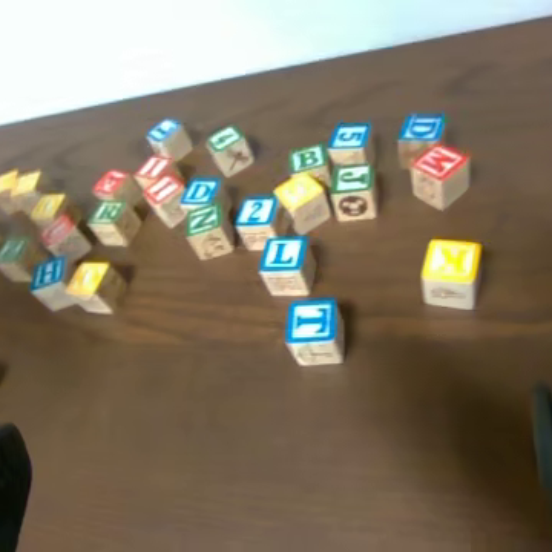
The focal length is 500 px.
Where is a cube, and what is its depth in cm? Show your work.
Location: (289, 266)
Edges: (287, 238), (287, 295)
Apparent size = 295 - 238 = 57 px
True size ≈ 4.0 cm
Depth = focal length × true size / apparent size = 500 × 4.0 / 57 = 35.1 cm
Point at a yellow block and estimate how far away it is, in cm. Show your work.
Location: (451, 261)
Edges: (424, 259), (478, 263)
Apparent size = √((478 - 424)² + (263 - 259)²) = 54 px
True size ≈ 3.1 cm
Depth = focal length × true size / apparent size = 500 × 3.1 / 54 = 28.7 cm
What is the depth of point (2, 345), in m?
0.426
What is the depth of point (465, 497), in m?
0.250
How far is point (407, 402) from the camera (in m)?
0.289
